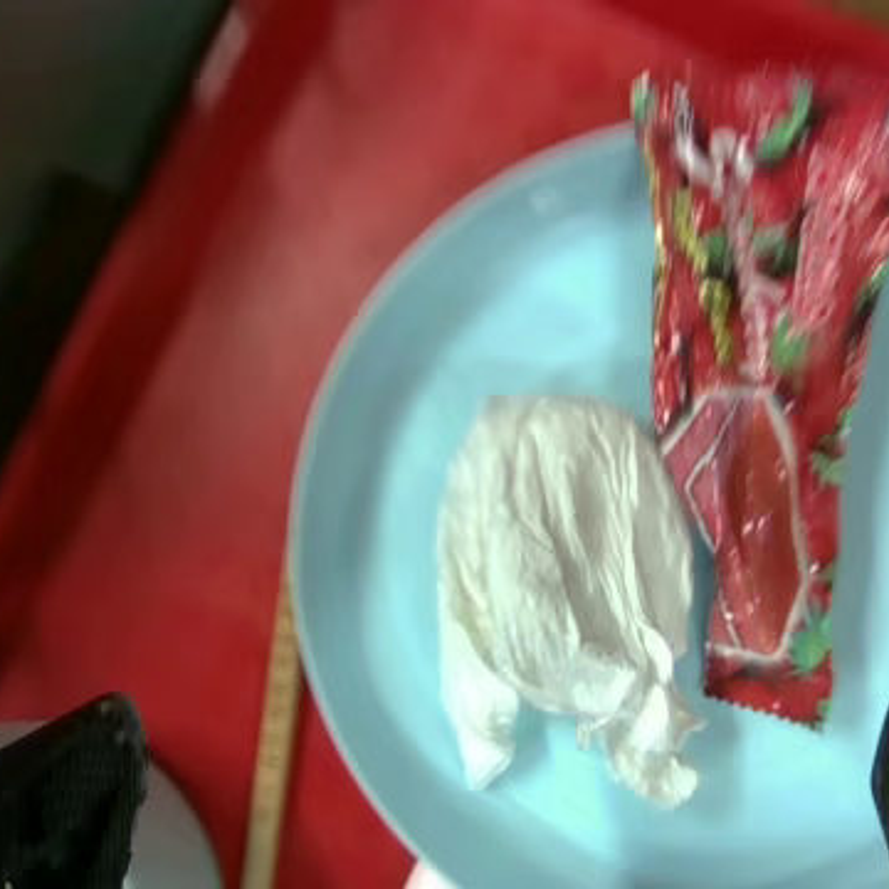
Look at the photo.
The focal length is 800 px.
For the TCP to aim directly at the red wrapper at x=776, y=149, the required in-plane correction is 51 millimetres right and 59 millimetres up.
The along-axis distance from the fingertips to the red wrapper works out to 93 millimetres.
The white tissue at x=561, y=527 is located 72 millimetres from the end effector's fingertips.
